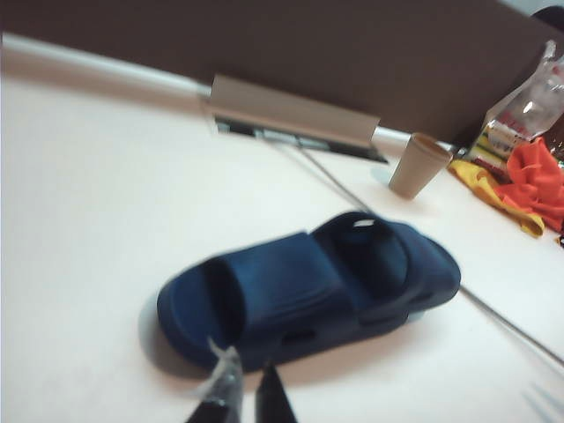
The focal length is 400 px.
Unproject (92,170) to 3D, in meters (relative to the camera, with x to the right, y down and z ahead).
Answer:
(-0.220, -0.047, 0.450)

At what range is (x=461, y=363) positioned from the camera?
1.450 ft

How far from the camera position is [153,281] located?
0.365 metres

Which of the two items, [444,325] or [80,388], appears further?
[444,325]

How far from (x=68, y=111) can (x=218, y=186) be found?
216mm

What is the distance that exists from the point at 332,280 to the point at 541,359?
13.72 inches

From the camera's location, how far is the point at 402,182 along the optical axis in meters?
0.710

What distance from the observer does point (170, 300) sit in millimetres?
311

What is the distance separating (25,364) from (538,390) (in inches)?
20.01

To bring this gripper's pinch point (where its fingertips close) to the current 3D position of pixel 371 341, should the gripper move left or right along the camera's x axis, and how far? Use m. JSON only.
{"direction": "right", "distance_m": 0.094}

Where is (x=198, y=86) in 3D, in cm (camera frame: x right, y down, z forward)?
(-16.3, -22.6, 72.1)

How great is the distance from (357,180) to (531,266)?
13.55 inches

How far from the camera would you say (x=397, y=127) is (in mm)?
919

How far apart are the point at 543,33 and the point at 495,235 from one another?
0.452 meters

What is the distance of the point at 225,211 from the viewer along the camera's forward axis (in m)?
0.485

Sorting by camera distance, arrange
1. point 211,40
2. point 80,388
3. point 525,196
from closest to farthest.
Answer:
1. point 80,388
2. point 211,40
3. point 525,196

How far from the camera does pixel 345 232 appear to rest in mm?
432

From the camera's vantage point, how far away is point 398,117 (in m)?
0.897

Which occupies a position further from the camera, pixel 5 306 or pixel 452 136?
pixel 452 136

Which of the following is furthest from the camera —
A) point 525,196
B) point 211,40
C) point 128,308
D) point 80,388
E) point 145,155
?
point 525,196

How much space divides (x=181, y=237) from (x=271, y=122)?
0.397m

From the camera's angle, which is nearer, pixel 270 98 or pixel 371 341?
pixel 371 341

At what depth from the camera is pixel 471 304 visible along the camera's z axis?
1.783 feet

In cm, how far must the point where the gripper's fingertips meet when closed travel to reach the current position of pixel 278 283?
24.0

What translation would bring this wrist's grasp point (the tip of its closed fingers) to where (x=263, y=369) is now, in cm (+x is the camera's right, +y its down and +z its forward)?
(-1.2, 9.3, 23.9)

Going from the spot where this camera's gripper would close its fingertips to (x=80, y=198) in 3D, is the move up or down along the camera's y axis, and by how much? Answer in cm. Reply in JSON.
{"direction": "up", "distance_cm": 5.2}

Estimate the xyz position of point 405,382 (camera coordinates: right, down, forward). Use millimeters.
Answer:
(112, 165, 389)
